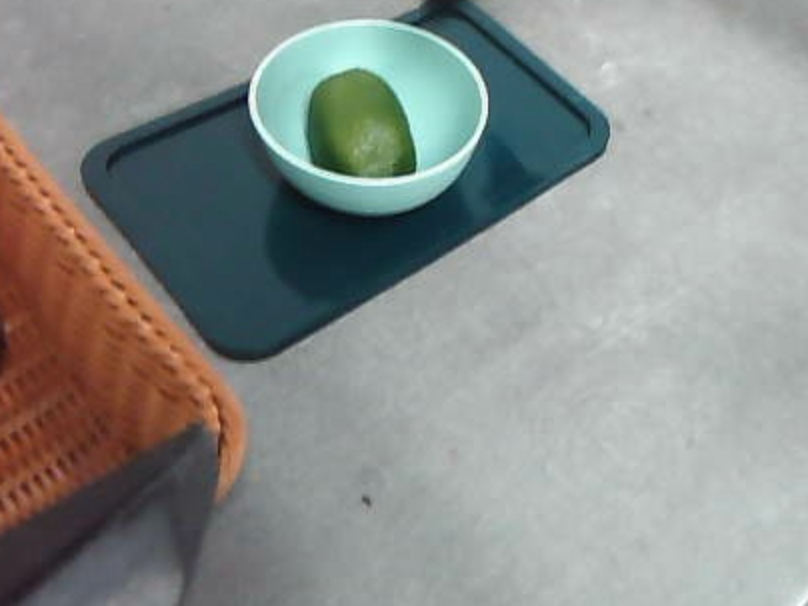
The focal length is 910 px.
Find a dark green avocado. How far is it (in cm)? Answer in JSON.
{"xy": [365, 121], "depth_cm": 46.8}
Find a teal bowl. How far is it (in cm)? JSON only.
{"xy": [459, 109], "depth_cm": 50.0}
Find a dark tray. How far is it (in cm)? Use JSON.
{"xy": [523, 147], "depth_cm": 54.0}
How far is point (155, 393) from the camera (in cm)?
36.5
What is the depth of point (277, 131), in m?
0.485
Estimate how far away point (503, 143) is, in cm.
54.1
